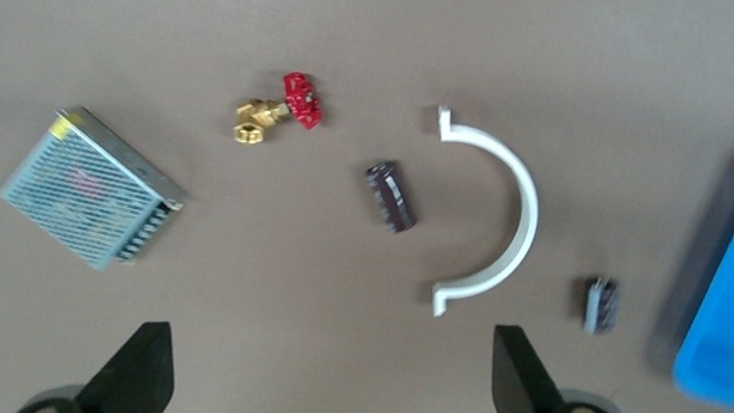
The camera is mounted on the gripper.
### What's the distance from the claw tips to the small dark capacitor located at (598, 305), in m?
Distance is 0.431 meters.

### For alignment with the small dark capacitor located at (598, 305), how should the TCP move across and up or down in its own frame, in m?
The alignment correction needed for the small dark capacitor located at (598, 305) in gripper coordinates is 0.231 meters to the right and 0.119 meters down.

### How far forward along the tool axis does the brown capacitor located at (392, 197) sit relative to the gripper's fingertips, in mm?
Estimated 333 millimeters.

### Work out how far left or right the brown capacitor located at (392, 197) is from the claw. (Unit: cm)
For the brown capacitor located at (392, 197): 3.3 centimeters to the right.

